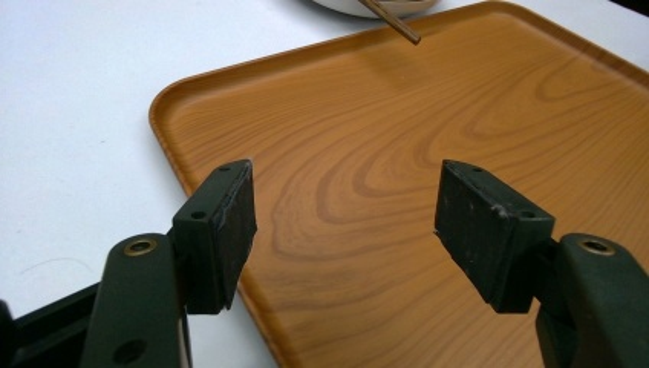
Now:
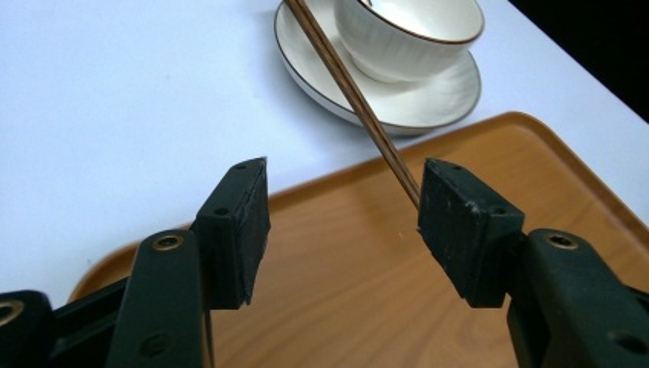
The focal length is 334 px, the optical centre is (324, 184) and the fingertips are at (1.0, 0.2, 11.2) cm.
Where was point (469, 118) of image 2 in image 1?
[447, 3]
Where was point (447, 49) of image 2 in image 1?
out of view
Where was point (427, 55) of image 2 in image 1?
out of view
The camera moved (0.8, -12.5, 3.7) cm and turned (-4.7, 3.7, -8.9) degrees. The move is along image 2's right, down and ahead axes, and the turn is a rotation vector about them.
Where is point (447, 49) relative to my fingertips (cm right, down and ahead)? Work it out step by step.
Same point in image 1: out of view, so can't triangulate
Depth ≈ 22.7 cm
Right of the camera = (x - centre x) · depth / focal length = (447 - 324) · 22.7 / 334 = 8.4 cm
Down from the camera = (y - centre y) · depth / focal length = (49 - 184) · 22.7 / 334 = -9.2 cm
Offset = (right, down, depth) - fingertips = (8.4, -9.2, 22.7) - (1.0, 0.2, 11.2) = (7.4, -9.4, 11.5) cm
Between the fingers? no
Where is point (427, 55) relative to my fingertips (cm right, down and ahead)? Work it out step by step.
Same point in image 1: out of view, so can't triangulate
Depth ≈ 22.9 cm
Right of the camera = (x - centre x) · depth / focal length = (427 - 324) · 22.9 / 334 = 7.1 cm
Down from the camera = (y - centre y) · depth / focal length = (55 - 184) · 22.9 / 334 = -8.8 cm
Offset = (right, down, depth) - fingertips = (7.1, -8.8, 22.9) - (1.0, 0.2, 11.2) = (6.1, -9.0, 11.7) cm
Between the fingers? no
